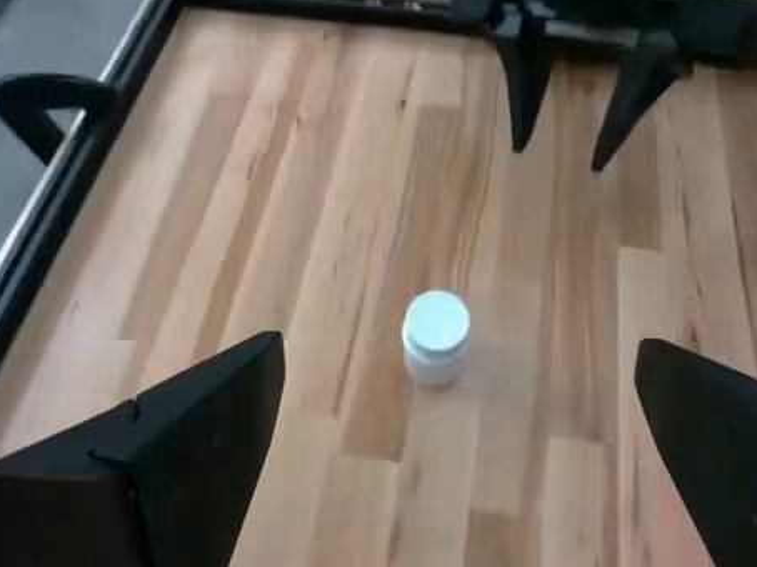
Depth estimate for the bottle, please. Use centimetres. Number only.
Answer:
29.5
